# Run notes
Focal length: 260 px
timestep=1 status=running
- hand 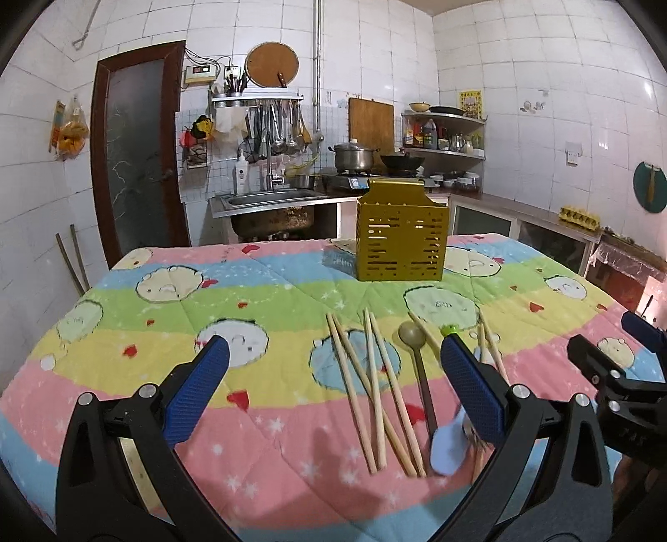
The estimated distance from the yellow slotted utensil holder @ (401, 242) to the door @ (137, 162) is 164 centimeters.
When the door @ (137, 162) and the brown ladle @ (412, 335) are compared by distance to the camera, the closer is the brown ladle.
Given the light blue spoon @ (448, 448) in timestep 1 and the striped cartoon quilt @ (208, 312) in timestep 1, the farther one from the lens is the striped cartoon quilt.
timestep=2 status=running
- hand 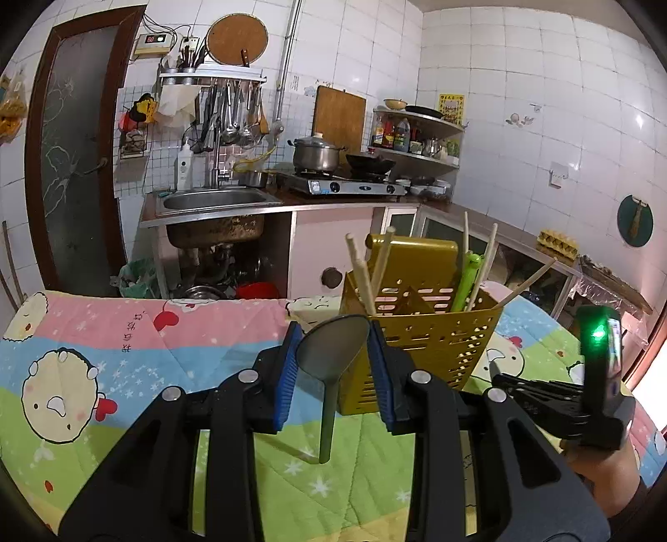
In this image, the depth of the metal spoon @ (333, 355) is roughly 11 centimeters.
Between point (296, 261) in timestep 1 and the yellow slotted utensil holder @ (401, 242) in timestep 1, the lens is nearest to the yellow slotted utensil holder @ (401, 242) in timestep 1.
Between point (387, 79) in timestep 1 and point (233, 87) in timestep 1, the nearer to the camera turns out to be point (233, 87) in timestep 1.
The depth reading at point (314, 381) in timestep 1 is 23 centimeters.
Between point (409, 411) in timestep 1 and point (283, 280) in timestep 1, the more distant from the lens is point (283, 280) in timestep 1.
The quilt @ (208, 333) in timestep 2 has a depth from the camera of 29 centimeters.
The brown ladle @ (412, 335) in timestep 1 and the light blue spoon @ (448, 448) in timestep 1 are 14 centimeters apart.
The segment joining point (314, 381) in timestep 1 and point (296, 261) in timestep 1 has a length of 29 centimeters.
